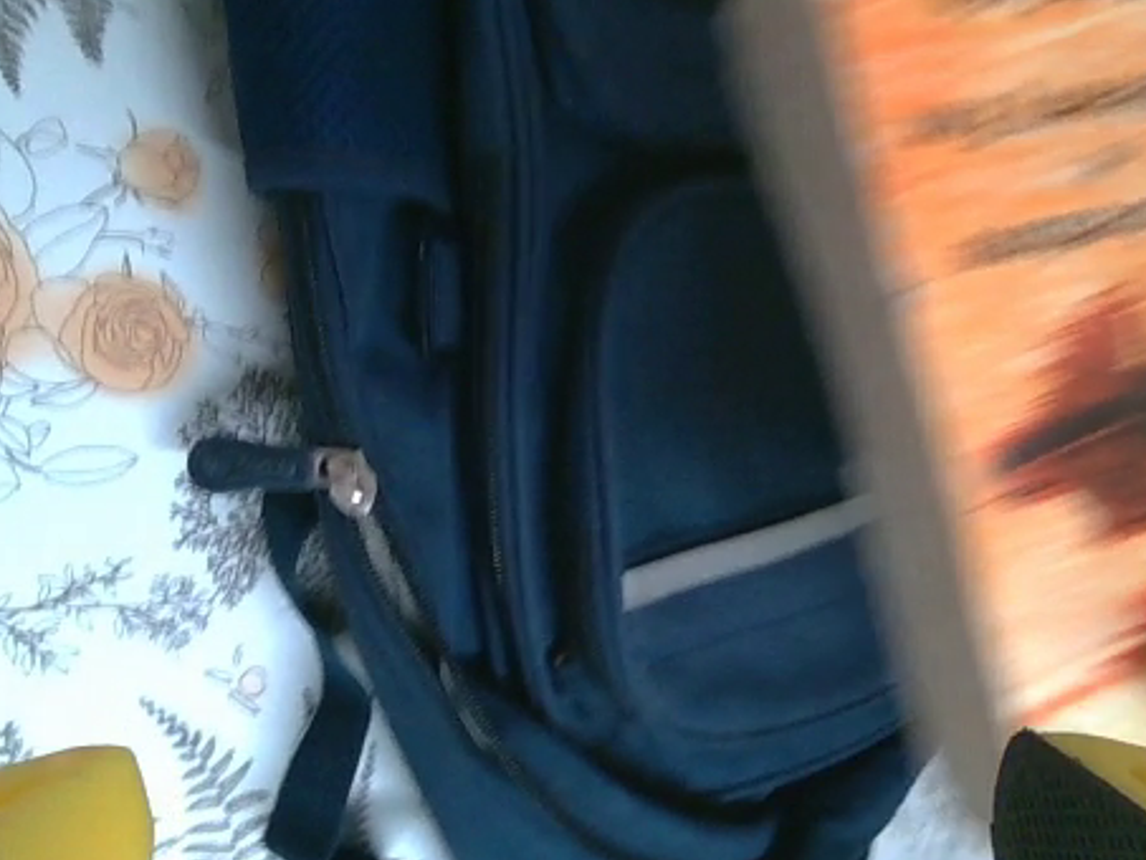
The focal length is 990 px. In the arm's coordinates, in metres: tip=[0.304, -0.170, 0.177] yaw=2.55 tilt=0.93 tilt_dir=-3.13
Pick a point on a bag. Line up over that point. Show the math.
Bag: at (603, 398)
Going straight down, the gripper lands at: (2, 609)
Offset right in the picture: about 0.109 m
Offset up in the picture: about 0.043 m
Picture right, in the arm's axes = (cos(yaw), sin(yaw)) = (cos(2.55), sin(2.55)) = (-0.830, 0.558)
Picture up, in the arm's axes = (-sin(yaw), cos(yaw)) = (-0.558, -0.830)
Move = offset right * picture right + offset up * picture up = 0.109 * (-0.830, 0.558) + 0.043 * (-0.558, -0.830) = (-0.114, 0.025) m
New position = tip + move = (0.304, -0.170) + (-0.114, 0.025) = (0.190, -0.145) m
Distance to move = sqrt((-0.114)^2 + 0.025^2) = 0.117 m
Lined up already (within 0.02 m)? 0.117 >= 0.02, so no
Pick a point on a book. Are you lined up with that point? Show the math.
Book: at (1071, 246)
Going straight down, the gripper lands at: (2, 609)
Offset right in the picture: about 0.126 m
Offset up in the picture: about 0.068 m
Picture right, in the arm's axes = (cos(yaw), sin(yaw)) = (cos(2.55), sin(2.55)) = (-0.830, 0.558)
Picture up, in the arm's axes = (-sin(yaw), cos(yaw)) = (-0.558, -0.830)
Move = offset right * picture right + offset up * picture up = 0.126 * (-0.830, 0.558) + 0.068 * (-0.558, -0.830) = (-0.143, 0.014) m
New position = tip + move = (0.304, -0.170) + (-0.143, 0.014) = (0.161, -0.156) m
Distance to move = sqrt((-0.143)^2 + 0.014^2) = 0.144 m
Lined up (within 0.02 m)? 0.144 >= 0.02, so no
